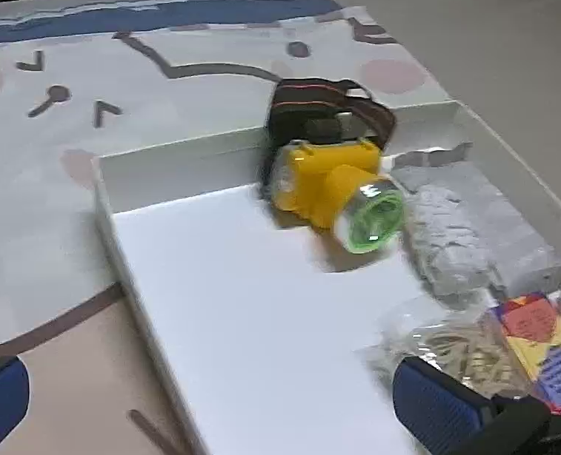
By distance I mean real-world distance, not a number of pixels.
A straight line from the point at (325, 46) to the point at (141, 208) would be 29.7 centimeters long.
The camera's distance to the point at (14, 15) is greater than its distance to the point at (501, 222) by 10.0 centimeters.
The picture puts the point at (141, 208) at a depth of 36.4 centimeters.
As for the point at (325, 46) and the point at (121, 341), the farther away is the point at (325, 46).
Measured from the camera, the point at (241, 46) is 51.6 centimeters away.
The point at (168, 42) sits 47.8 centimeters from the camera.
Measured in 3D, the distance from the point at (121, 341) to the point at (168, 42) is 29.5 centimeters.
